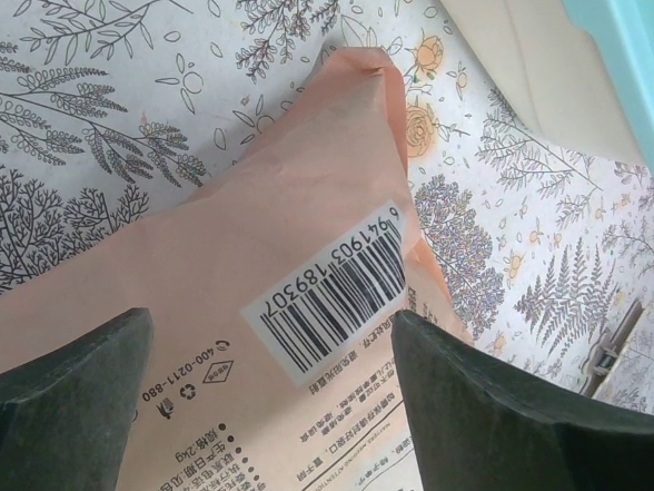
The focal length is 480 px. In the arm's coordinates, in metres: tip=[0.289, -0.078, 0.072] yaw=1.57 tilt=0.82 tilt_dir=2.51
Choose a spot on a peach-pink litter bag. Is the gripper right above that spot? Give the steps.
Peach-pink litter bag: at (271, 269)
Going straight down, the gripper lands at: (263, 312)
Offset right in the image: about 0.006 m
Offset up in the image: about 0.012 m
Image right, in the arm's axes = (cos(yaw), sin(yaw)) = (cos(1.57), sin(1.57)) = (0.001, 1.000)
Image up, in the arm's axes = (-sin(yaw), cos(yaw)) = (-1.000, 0.001)
Move = offset right * image right + offset up * image up = 0.006 * (0.001, 1.000) + 0.012 * (-1.000, 0.001) = (-0.012, 0.006) m
Target = tip + move = (0.289, -0.078) + (-0.012, 0.006) = (0.277, -0.072) m
Length of the move = sqrt((-0.012)^2 + 0.006^2) = 0.013 m
Lined up (within 0.02 m)? 0.013 < 0.02, so yes
